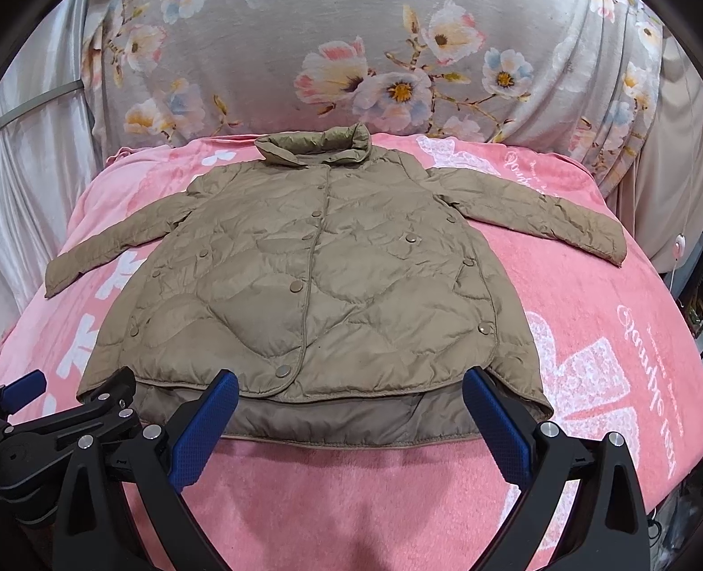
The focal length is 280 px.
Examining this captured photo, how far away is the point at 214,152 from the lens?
0.653 m

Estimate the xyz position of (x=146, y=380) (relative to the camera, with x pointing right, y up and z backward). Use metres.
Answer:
(-0.188, -0.085, -0.192)

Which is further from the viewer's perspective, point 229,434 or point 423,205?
point 423,205

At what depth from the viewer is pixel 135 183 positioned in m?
0.503

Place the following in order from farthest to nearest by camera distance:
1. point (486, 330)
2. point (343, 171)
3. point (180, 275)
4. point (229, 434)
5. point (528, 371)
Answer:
point (343, 171) → point (180, 275) → point (486, 330) → point (528, 371) → point (229, 434)

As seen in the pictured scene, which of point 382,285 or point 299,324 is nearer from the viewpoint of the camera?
point 299,324

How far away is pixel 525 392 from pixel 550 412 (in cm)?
3.0

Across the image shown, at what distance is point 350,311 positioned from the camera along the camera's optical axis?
255 millimetres

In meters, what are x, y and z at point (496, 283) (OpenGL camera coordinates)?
(0.164, 0.003, -0.284)

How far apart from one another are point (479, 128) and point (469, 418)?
0.784 meters

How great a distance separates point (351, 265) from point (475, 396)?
202 mm

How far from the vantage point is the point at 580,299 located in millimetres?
300

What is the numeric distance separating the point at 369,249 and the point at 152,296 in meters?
0.271

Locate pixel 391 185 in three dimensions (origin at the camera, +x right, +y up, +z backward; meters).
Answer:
(0.068, 0.172, -0.453)

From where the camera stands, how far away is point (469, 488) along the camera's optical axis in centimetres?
16.2

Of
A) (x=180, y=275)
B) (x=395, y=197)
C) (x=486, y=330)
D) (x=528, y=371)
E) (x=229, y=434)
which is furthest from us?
(x=395, y=197)

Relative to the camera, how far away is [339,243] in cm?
30.7

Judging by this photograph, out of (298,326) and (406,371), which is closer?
(406,371)

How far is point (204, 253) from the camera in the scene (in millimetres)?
334

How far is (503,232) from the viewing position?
1.329ft

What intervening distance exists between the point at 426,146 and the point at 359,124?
0.240m

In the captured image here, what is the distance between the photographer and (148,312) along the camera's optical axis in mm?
262

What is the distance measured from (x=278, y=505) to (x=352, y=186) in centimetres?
44.8
